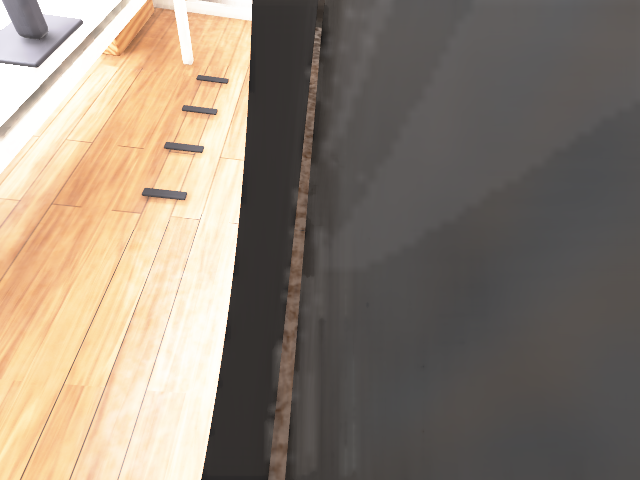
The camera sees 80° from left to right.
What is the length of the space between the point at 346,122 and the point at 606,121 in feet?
1.34

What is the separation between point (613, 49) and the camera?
6.1 centimetres

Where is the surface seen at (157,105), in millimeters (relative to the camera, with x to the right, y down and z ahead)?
(-948, -785, 2236)

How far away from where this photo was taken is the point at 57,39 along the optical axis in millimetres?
1130

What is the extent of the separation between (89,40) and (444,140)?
1.66 meters

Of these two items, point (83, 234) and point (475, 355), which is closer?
point (475, 355)

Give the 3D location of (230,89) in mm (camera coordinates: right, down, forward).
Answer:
(-568, -954, 2431)

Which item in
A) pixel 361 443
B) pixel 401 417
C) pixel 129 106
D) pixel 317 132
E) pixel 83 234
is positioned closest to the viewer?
pixel 401 417

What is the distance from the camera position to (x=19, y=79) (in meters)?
1.01

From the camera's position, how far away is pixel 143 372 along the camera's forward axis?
129.6 cm

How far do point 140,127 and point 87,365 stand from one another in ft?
4.36

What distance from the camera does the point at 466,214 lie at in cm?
10.7

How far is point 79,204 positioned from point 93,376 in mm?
821

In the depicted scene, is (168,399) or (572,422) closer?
(572,422)

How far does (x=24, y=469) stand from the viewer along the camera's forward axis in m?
1.09

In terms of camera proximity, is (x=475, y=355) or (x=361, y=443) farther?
(x=361, y=443)

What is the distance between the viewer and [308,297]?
89.0 centimetres

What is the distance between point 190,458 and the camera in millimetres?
1157

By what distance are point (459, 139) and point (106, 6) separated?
1697 mm

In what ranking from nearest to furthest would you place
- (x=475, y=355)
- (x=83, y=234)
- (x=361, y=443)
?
(x=475, y=355) → (x=361, y=443) → (x=83, y=234)

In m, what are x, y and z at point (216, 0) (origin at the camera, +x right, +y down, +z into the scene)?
(-0.818, -1.893, 3.029)

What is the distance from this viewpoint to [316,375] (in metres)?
0.50

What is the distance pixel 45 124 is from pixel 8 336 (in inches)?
48.47
